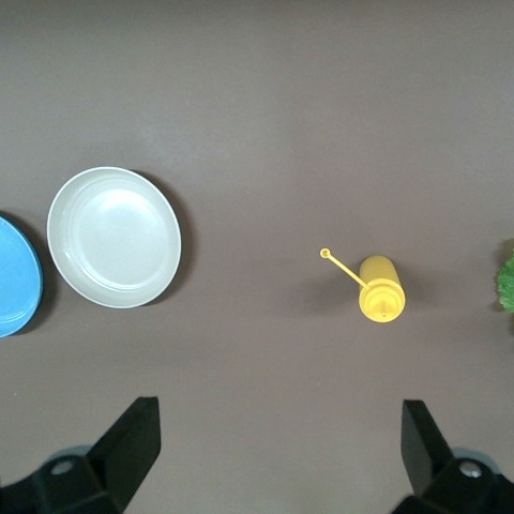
Query: Which way is the yellow bottle at x=381, y=295 from the fingertips, left or right, and how far? No need to be exact.
Result: 8cm to the right
Query: I'd like the distance from the camera to the yellow bottle at x=381, y=295. No need to be exact.
Result: ~42cm
